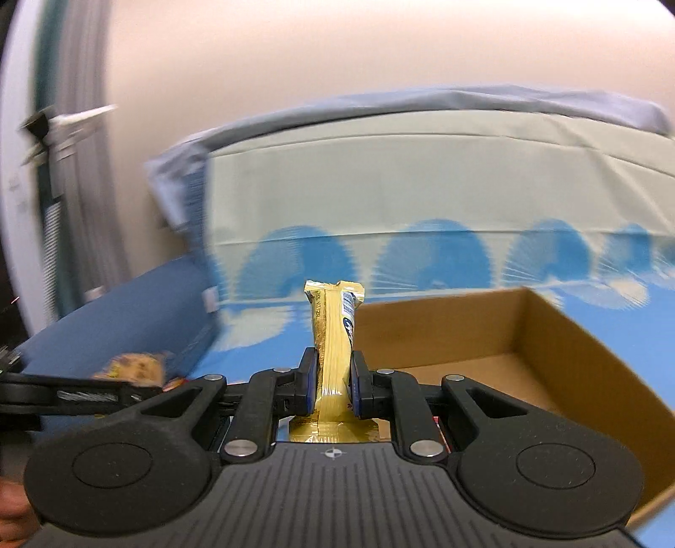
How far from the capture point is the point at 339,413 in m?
0.107

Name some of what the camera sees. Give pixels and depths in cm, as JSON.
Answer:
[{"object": "box", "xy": [548, 349], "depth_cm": 31.5}]

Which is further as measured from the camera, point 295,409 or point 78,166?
point 78,166

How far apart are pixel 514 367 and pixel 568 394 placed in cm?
10.9

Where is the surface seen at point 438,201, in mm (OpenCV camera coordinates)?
(223, -174, 636)

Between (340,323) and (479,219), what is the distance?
0.603 meters

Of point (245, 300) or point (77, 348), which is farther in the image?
point (245, 300)

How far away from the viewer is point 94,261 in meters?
0.777

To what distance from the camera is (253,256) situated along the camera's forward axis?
2.250 ft

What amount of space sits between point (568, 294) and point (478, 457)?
2.357 ft

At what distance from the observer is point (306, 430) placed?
102 millimetres

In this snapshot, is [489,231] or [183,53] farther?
[183,53]

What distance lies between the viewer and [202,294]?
623mm

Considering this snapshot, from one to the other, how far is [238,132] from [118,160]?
0.563 metres

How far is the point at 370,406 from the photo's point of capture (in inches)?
3.64

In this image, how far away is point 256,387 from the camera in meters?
0.085

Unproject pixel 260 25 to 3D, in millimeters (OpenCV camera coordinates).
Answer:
(-222, -770, 689)

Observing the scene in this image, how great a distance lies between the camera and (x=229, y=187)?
67.8 centimetres
